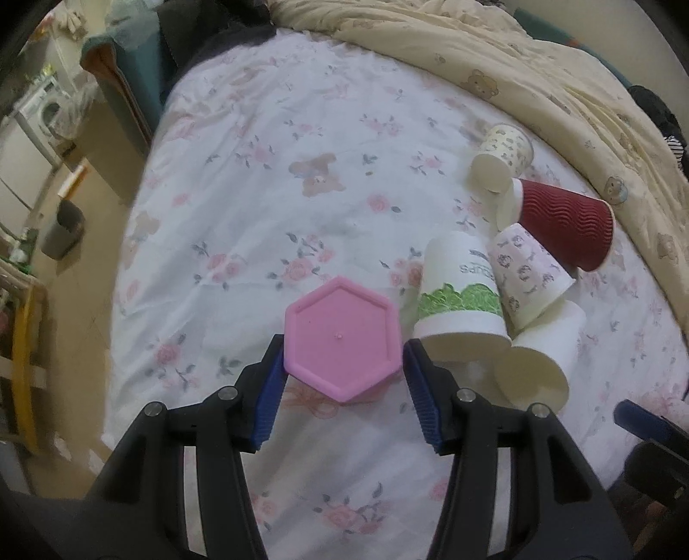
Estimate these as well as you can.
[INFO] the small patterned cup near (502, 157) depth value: 226 millimetres.
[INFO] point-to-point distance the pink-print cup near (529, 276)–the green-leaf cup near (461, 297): 69 millimetres.
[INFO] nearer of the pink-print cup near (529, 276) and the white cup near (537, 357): The white cup.
